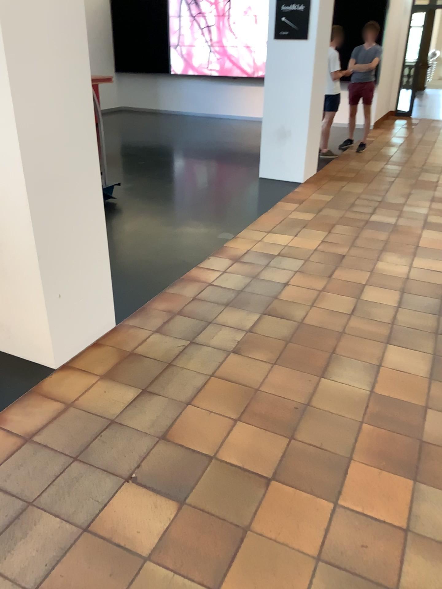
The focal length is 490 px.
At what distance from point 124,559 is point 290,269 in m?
2.53

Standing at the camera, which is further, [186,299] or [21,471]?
[186,299]

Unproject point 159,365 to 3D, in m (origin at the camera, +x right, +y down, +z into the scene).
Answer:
(-0.32, 0.41, 2.59)

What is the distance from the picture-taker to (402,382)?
2.50 m

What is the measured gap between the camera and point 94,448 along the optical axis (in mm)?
2041

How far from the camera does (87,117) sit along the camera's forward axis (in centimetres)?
240

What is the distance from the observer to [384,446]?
210cm

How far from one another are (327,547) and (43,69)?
2164mm

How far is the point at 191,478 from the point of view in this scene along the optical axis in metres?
1.91

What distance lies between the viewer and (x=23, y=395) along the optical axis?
2342 millimetres

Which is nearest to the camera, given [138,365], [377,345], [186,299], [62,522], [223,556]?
[223,556]

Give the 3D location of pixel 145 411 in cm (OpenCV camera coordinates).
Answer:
(-35, 57, 226)

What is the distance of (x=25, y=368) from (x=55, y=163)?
41.9 inches

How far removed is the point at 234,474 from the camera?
1938 mm

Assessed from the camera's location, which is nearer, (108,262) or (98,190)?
(98,190)

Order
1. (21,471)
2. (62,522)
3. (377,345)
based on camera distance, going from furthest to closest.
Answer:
(377,345), (21,471), (62,522)

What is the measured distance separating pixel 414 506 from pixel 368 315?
1466 millimetres

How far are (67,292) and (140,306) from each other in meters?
0.72

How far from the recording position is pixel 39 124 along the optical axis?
2.13 metres

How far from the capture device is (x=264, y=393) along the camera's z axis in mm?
2396

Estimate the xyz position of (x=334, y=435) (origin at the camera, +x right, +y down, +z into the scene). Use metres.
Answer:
(0.50, 0.64, 2.15)

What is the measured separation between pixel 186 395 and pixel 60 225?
103 centimetres

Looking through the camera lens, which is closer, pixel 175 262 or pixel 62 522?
pixel 62 522
